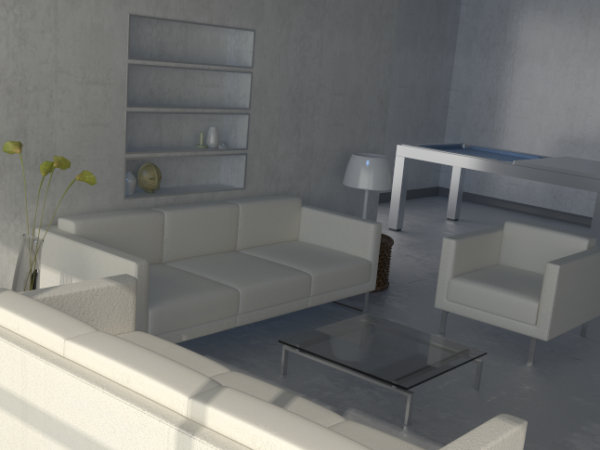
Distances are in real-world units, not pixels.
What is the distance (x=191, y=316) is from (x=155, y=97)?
1538 mm

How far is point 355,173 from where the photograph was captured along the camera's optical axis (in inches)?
221

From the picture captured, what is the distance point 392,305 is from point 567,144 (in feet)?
15.1

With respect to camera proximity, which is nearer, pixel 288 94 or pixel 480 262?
pixel 480 262

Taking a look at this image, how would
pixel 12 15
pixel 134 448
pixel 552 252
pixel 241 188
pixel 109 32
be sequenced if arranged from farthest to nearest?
pixel 241 188, pixel 552 252, pixel 109 32, pixel 12 15, pixel 134 448

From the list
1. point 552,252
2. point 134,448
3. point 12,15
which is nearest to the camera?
point 134,448

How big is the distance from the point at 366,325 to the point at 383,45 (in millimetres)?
2572

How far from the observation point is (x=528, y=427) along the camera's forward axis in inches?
145

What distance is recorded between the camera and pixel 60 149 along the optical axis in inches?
169

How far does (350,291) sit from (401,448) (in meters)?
2.44

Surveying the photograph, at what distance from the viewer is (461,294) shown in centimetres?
476

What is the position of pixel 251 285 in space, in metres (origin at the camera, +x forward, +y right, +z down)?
(4.33, -0.25, 0.32)

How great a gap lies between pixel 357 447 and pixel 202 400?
1.51 ft

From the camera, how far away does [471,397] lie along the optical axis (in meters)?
3.99

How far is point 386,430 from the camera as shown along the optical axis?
356 cm

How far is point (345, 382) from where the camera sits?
406cm

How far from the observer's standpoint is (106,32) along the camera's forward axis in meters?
4.36

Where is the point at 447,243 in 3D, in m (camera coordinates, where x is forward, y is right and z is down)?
(4.82, 0.87, 0.11)

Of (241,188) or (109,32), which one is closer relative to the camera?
(109,32)

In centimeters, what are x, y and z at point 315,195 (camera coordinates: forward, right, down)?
(588, 11, -21)

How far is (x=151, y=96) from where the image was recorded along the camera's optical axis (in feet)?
16.1

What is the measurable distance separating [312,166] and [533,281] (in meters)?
1.79

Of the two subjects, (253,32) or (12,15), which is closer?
(12,15)
